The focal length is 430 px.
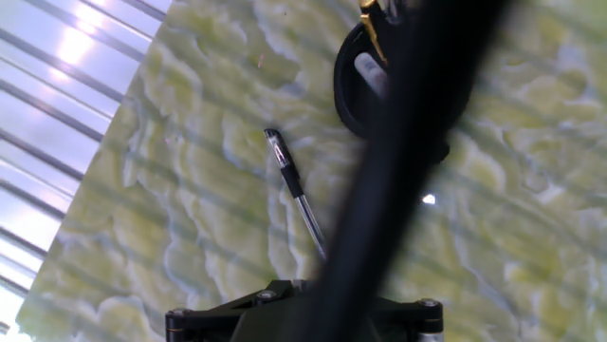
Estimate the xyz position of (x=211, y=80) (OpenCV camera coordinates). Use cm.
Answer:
(-8.5, -8.5, 37.7)

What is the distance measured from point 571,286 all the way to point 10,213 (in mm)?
511

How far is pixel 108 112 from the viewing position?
1.253 ft

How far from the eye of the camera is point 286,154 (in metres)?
0.378

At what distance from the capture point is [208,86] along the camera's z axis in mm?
378

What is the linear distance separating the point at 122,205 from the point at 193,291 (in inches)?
3.95

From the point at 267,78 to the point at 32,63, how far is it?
0.209 meters

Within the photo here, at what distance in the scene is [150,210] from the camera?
38.7 cm

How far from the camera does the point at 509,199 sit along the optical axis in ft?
1.250

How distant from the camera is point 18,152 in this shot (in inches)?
15.21

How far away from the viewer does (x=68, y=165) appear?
0.386 m

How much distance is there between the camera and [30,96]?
1.255 ft

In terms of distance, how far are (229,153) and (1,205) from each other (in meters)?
0.215

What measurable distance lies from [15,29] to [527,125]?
0.459m

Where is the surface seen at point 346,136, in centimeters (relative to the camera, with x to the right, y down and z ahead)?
(3.5, -3.6, 37.9)

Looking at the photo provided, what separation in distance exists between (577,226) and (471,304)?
116 mm

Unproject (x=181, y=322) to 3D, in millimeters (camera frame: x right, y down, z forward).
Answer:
(-38, 44, 131)

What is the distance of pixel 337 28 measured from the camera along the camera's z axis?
37.2 cm
